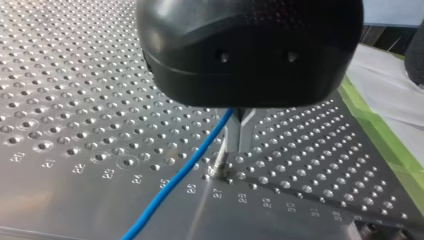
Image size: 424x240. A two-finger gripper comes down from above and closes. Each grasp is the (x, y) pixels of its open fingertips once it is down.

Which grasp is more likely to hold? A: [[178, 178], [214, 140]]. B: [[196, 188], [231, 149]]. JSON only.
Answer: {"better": "A", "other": "slips"}

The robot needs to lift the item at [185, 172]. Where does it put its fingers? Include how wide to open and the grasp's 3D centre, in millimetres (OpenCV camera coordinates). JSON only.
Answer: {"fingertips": [[169, 164], [222, 150]], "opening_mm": 52, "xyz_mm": [-14, 22, 243]}

